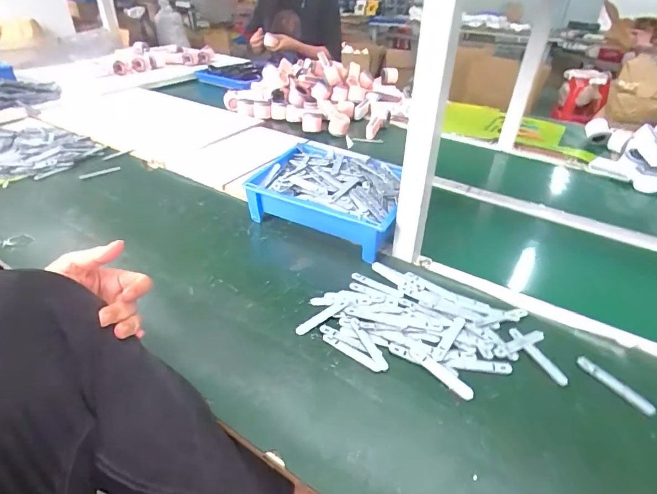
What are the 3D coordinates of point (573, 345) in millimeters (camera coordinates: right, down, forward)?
(347, 140, 567)

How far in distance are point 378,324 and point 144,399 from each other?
322mm

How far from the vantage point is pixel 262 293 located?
2.180 ft

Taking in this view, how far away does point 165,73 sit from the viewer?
1896 mm

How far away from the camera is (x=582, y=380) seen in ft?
1.734

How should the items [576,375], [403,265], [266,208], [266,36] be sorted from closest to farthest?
[576,375] → [403,265] → [266,208] → [266,36]

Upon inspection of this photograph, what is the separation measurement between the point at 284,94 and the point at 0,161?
835 mm

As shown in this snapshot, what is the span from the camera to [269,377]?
1.714ft

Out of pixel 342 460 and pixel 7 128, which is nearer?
pixel 342 460

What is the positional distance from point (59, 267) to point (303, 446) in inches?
13.34

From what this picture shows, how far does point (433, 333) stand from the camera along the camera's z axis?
0.581m

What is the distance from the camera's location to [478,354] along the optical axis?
0.553 meters

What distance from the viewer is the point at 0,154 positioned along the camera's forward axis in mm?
1119

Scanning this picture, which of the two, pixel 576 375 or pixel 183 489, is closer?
pixel 183 489

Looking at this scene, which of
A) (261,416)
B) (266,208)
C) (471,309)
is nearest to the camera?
(261,416)

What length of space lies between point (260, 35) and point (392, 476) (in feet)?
6.367

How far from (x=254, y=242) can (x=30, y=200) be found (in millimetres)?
567

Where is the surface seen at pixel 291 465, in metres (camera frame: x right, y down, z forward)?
(-0.042, 0.243, 0.445)

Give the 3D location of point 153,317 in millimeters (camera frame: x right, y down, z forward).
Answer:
(-265, 108, 608)

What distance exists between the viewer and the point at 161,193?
0.927 m

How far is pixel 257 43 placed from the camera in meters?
1.926

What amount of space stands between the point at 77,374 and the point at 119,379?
45 millimetres
